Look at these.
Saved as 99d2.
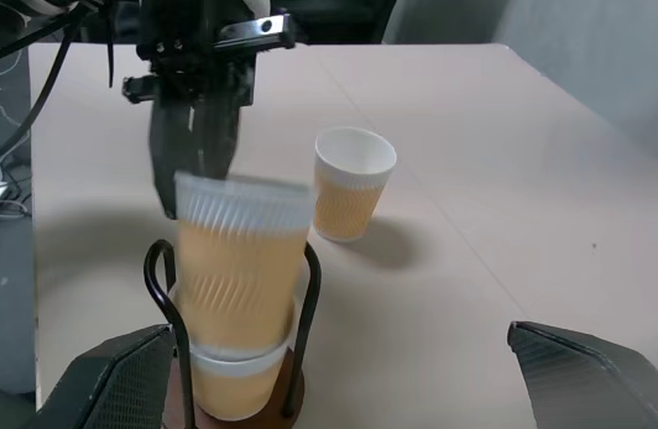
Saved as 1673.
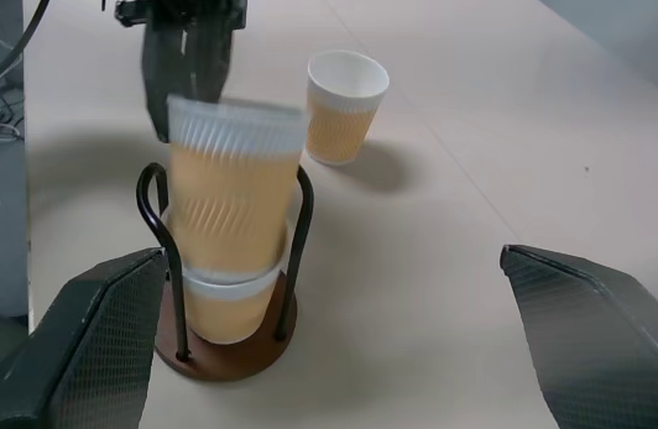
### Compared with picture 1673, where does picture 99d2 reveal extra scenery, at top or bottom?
top

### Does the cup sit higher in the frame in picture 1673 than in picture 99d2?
yes

